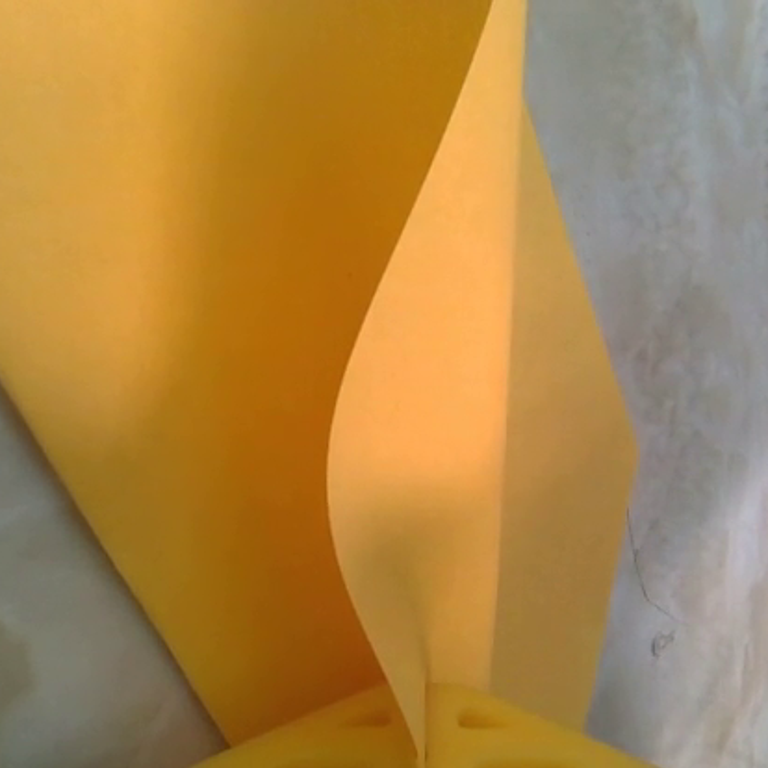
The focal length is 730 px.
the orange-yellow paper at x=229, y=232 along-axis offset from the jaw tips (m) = 0.01
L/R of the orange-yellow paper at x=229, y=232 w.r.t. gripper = left
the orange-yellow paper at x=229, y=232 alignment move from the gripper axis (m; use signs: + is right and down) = [-0.02, -0.06]
